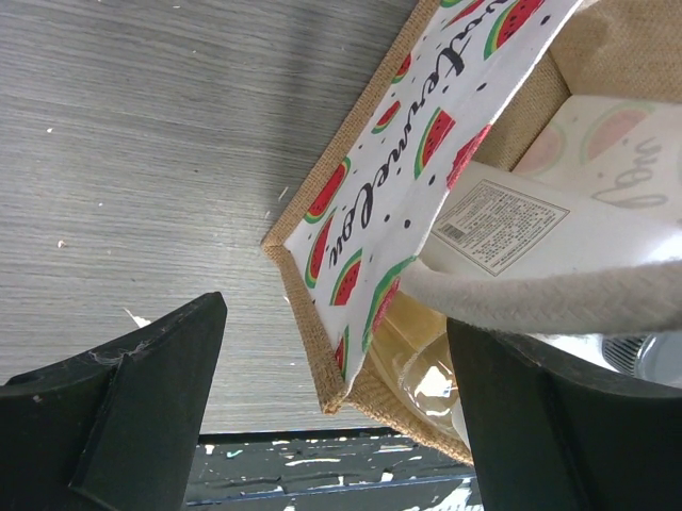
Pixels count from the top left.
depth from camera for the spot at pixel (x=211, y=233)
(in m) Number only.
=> 0.268
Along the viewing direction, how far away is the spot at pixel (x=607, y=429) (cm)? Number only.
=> 6.2
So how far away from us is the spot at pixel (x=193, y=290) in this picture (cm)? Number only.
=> 27.9
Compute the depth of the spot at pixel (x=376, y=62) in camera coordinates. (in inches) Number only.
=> 10.0
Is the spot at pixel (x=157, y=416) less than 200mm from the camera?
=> Yes
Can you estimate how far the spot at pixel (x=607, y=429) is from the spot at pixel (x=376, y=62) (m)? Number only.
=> 0.242
